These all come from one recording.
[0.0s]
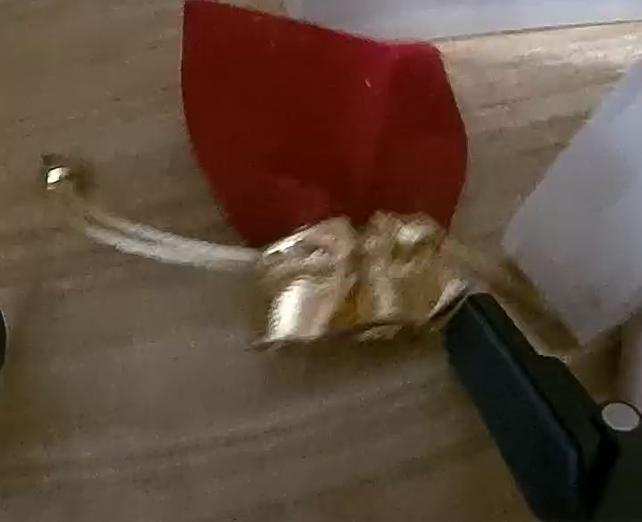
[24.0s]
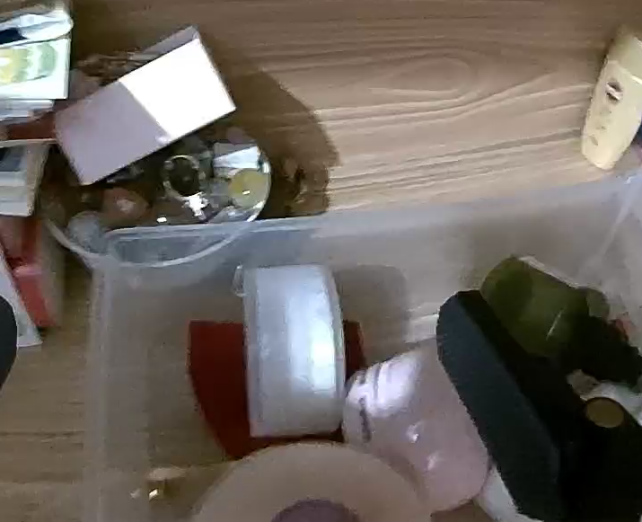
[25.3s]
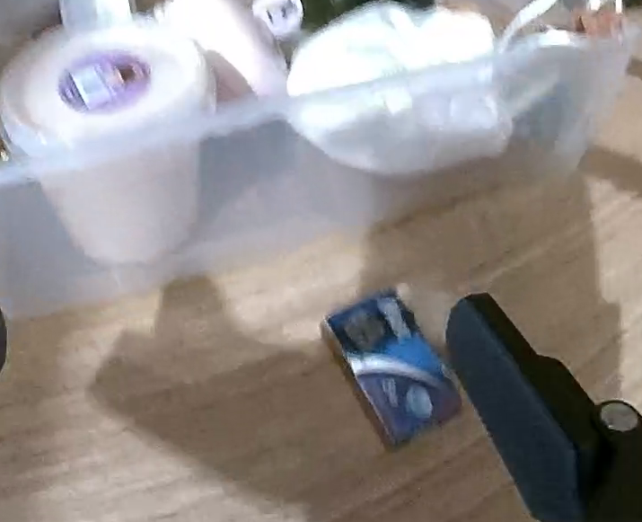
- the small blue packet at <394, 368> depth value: 172 mm
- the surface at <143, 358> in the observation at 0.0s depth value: 119 mm
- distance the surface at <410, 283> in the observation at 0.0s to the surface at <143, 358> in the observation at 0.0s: 60 mm
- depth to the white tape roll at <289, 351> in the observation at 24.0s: 177 mm
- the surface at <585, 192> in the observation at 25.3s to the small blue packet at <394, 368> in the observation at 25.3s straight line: 134 mm
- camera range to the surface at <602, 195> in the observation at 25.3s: 238 mm
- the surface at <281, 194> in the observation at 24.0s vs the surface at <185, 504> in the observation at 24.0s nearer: The surface at <185, 504> in the observation at 24.0s
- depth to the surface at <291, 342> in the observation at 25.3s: 182 mm
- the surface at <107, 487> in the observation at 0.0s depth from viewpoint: 106 mm
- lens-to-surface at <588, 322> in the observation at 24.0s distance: 205 mm
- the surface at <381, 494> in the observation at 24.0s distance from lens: 150 mm
